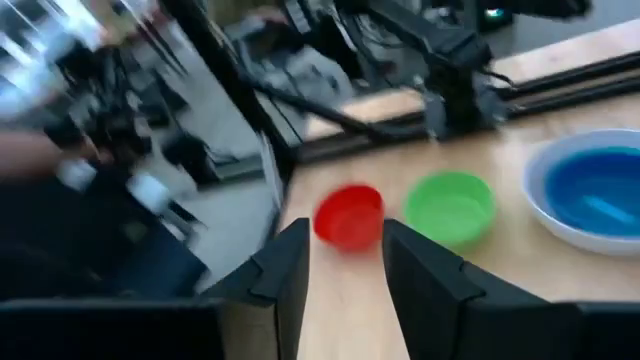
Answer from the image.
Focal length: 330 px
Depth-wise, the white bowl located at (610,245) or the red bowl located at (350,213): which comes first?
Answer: The white bowl
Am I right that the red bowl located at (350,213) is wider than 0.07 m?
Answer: Yes
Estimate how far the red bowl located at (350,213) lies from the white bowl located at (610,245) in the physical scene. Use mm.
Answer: 336 mm
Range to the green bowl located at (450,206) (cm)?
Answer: 47.7 cm
